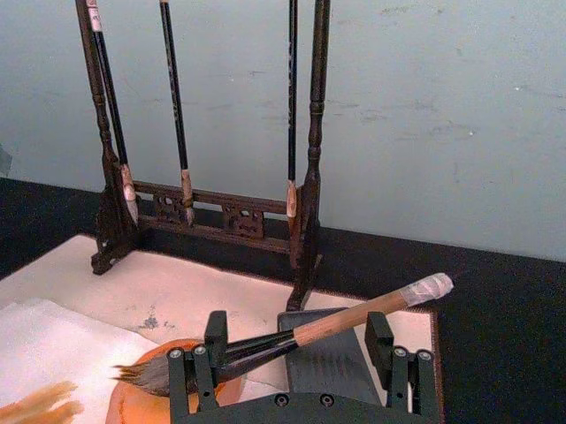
How far does the camera sit from the spot at column 408, row 181 (millimetres)?
It's roughly 466 mm from the lens.
If you measured straight from the spot at column 391, row 282 to the spot at column 70, row 299 with a ruler, what would you get (millimetres)?
It comes to 369 mm.
What's the 3D distance the spot at column 317, row 317 to the spot at column 408, row 181 (millimetres)?
Straight line: 262 mm.
Could you work out the distance between the spot at column 349, row 166 and the spot at column 131, row 253 (millimetres)?
~322 mm
What's the z-distance of the spot at column 70, row 299 from the camera (millimetres)?
I'd estimate 390 mm.
i need the depth for the spot at column 391, row 282
Give it in millimetres.
It's roughly 408 mm from the lens.
The spot at column 131, row 253 is how far from the camera (millimetres)?
It's about 469 mm away.
So is the spot at column 349, row 166 further from the camera than 850 mm, would you say?
no
